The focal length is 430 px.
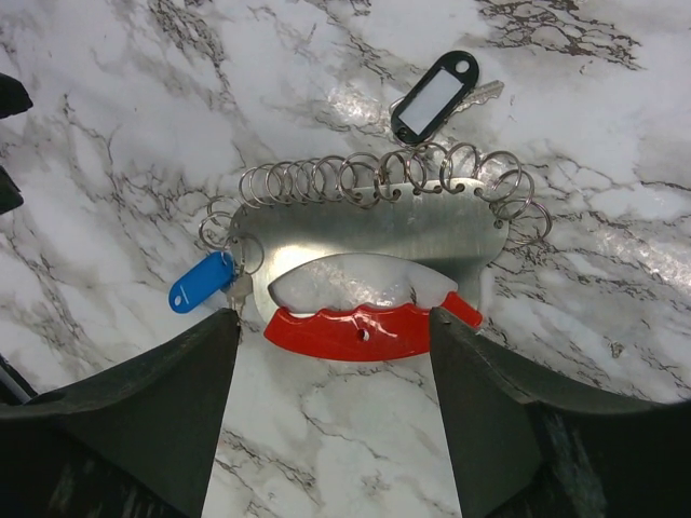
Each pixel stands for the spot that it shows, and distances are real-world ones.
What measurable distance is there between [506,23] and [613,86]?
0.175 feet

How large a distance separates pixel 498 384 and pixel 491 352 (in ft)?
0.065

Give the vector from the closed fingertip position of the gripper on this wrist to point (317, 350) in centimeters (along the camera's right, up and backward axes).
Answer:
(-1.0, -2.8, -8.0)

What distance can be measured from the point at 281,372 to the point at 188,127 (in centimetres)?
15.7

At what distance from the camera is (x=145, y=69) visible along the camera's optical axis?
265mm

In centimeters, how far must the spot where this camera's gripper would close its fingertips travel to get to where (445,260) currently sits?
8.0

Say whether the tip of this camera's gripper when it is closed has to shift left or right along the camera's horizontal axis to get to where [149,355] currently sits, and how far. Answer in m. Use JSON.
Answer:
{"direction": "left", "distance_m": 0.042}

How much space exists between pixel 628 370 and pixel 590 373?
0.59 inches

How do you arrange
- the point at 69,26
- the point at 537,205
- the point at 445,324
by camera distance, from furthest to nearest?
the point at 69,26 > the point at 537,205 > the point at 445,324

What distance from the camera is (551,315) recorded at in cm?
19.0

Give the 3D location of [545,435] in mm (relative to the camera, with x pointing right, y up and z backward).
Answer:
(29, -25, -61)

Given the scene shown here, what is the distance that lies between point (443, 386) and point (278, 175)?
0.505ft

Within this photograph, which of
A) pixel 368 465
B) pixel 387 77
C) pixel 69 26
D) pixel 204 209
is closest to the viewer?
pixel 387 77

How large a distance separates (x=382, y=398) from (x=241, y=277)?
0.348 feet

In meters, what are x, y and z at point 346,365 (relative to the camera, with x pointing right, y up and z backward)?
(-0.001, -0.057, -0.231)

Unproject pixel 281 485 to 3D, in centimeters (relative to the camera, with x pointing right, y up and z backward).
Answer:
(-4.1, -13.5, -25.4)

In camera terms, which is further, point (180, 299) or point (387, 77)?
point (180, 299)

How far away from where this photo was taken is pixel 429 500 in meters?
0.220

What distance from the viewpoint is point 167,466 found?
9.1cm

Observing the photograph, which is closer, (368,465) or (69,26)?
(368,465)

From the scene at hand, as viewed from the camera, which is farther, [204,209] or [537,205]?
[204,209]

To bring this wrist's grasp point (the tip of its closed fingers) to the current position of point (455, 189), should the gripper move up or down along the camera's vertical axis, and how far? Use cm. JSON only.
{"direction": "up", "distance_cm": 5.3}

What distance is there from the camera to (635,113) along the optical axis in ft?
0.563

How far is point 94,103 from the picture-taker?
0.284m

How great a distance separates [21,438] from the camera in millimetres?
51

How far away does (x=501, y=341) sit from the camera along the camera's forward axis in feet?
0.654

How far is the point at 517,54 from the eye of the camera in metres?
0.186
